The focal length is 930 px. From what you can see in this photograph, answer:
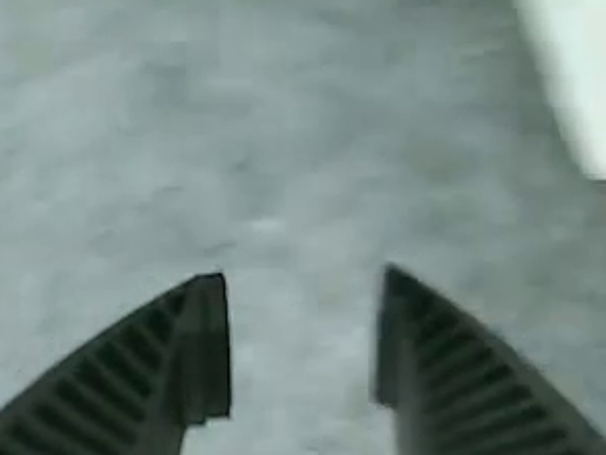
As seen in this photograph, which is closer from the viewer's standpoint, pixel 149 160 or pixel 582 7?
pixel 582 7

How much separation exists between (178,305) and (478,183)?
0.088 metres

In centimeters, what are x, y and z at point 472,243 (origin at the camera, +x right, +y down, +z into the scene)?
(3.5, 0.3, 19.6)

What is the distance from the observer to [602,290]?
0.645ft

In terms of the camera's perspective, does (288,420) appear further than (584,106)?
Yes

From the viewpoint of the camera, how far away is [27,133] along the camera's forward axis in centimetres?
20.0

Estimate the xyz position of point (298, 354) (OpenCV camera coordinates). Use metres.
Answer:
(-0.001, 0.027, 0.206)

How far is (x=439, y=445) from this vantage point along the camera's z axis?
9.8 centimetres

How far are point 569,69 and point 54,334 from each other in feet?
0.407

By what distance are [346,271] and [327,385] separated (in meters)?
0.026

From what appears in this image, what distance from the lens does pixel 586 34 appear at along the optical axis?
17.7cm

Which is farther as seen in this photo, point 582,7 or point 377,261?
point 377,261

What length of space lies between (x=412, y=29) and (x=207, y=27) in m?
0.042

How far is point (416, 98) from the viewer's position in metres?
0.190

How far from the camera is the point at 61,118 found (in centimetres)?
19.8

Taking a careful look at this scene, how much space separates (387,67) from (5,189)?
87mm

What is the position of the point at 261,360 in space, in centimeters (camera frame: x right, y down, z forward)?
(-0.9, 2.9, 20.8)

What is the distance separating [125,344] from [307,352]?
0.307ft

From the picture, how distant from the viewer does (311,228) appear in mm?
199

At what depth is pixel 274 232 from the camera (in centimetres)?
20.0

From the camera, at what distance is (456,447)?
9.8cm
